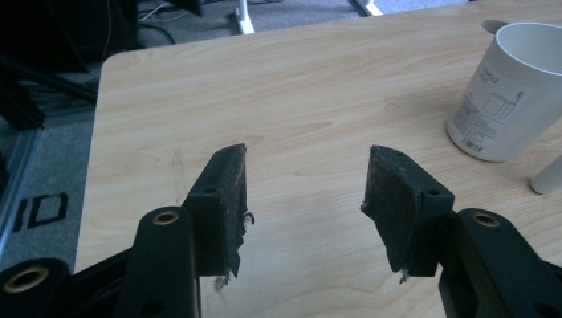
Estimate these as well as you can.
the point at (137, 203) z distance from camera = 23.8 centimeters
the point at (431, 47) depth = 38.3 centimeters
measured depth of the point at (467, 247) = 6.3 centimeters
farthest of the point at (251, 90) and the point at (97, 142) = the point at (251, 90)
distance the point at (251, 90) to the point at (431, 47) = 25.4 centimeters
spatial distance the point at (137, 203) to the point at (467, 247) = 23.8 centimeters
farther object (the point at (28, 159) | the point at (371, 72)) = the point at (28, 159)
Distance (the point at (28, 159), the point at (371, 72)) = 120.7 centimeters
